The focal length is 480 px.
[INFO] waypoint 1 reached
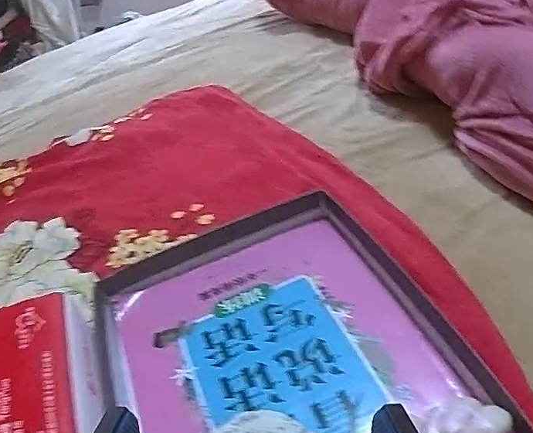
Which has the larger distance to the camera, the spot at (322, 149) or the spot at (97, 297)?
The spot at (322, 149).

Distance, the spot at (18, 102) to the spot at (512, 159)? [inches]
48.0 inches.

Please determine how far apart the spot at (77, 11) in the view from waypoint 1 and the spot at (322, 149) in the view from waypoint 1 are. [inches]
100.6 inches.

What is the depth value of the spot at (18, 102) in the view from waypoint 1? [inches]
46.0 inches.

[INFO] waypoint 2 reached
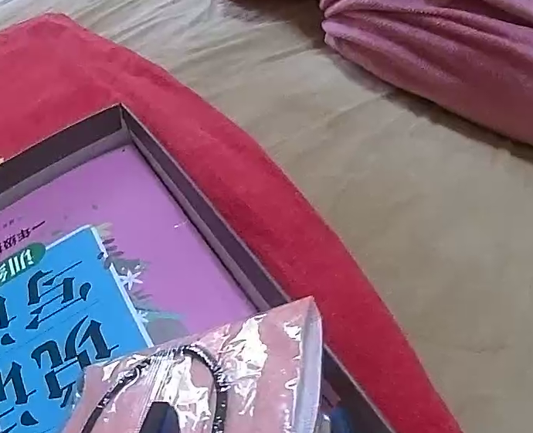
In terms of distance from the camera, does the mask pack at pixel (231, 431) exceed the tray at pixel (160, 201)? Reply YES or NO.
NO.

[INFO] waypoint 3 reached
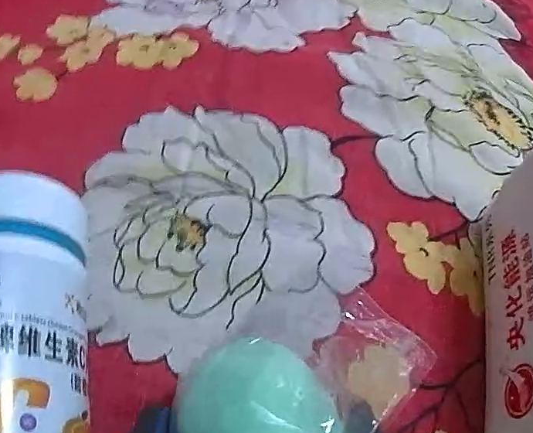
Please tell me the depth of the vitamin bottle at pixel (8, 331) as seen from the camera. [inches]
4.0 inches.

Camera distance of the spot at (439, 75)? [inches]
9.2 inches.

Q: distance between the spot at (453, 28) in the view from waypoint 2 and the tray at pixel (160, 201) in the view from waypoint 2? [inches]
8.2 inches.

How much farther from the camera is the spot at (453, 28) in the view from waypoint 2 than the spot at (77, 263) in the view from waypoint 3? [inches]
5.5 inches.

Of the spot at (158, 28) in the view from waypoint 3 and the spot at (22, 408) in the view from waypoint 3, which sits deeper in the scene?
The spot at (158, 28) in the view from waypoint 3.

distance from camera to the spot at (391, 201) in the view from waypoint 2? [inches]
9.9 inches.

